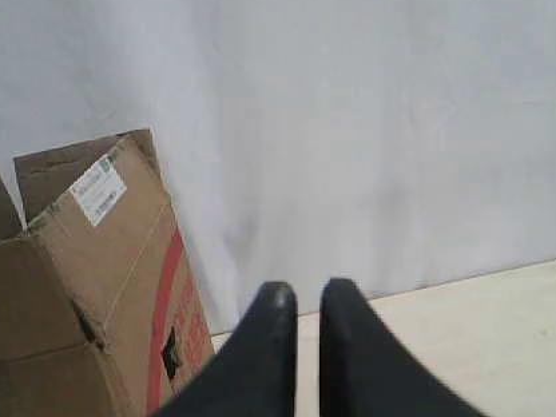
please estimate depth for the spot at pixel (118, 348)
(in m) Approximately 0.393 m.
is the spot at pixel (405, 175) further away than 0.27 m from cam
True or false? True.
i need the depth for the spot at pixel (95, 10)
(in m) Approximately 0.630 m.
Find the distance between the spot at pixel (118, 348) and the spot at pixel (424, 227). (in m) Approximately 0.384 m.
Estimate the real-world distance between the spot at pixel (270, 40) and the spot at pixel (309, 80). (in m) Approximately 0.054 m.
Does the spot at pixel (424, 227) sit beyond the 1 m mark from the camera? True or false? False.
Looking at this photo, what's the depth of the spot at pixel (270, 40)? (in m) Approximately 0.628 m.
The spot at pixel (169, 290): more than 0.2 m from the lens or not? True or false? True.
